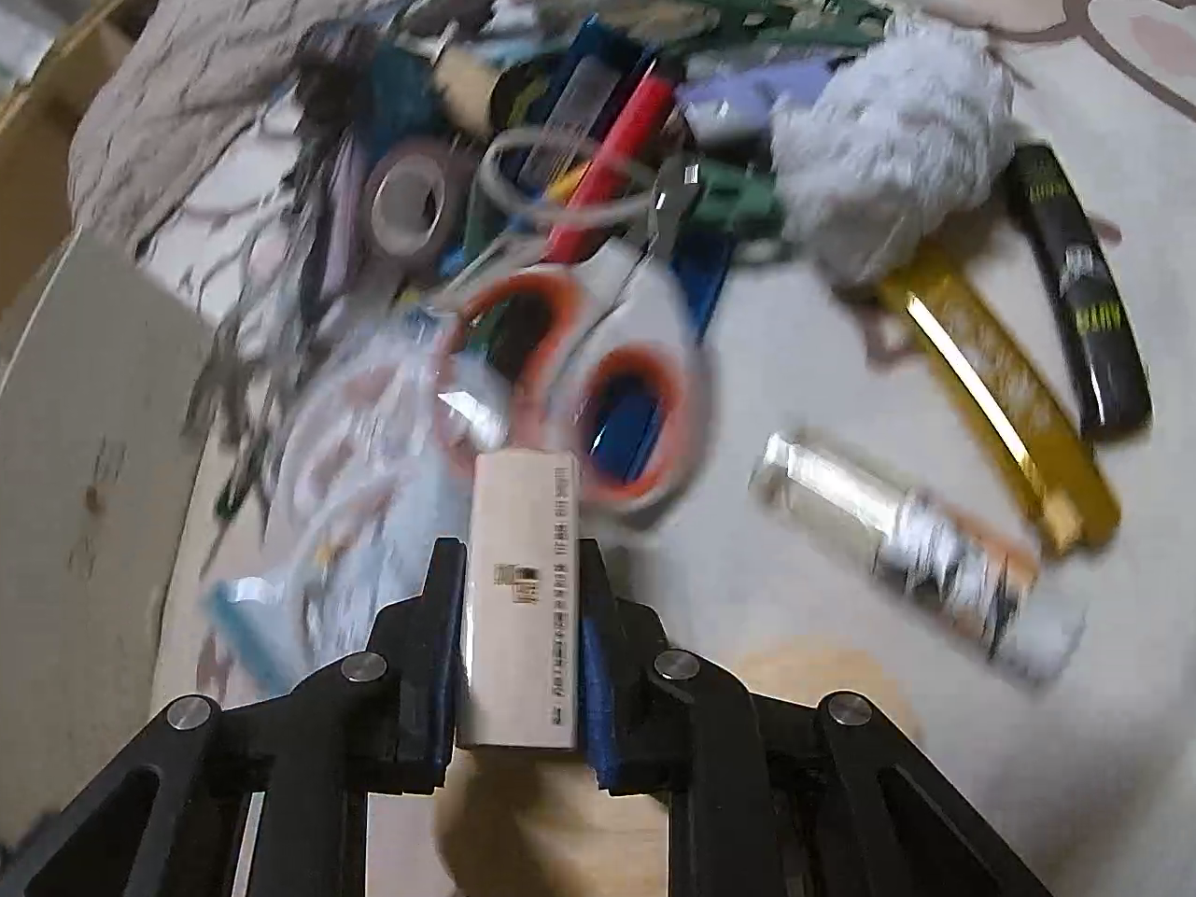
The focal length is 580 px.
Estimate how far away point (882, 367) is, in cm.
10.1
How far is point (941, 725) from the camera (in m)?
0.069
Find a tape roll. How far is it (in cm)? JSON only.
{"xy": [407, 208], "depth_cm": 15.9}
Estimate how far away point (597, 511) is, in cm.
12.6
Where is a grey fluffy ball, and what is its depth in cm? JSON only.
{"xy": [893, 152], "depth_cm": 8.2}
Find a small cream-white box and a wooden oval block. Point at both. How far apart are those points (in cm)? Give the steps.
Small cream-white box: pixel (524, 563), depth ≈ 9.7 cm
Wooden oval block: pixel (603, 824), depth ≈ 9.4 cm
Offset in the image plane ≈ 6.0 cm
Depth offset = 9.7 − 9.4 = 0.3 cm
Total distance = √(offset in the image plane² + depth offset²) = √(6.0² + 0.3²) = 6.0 cm
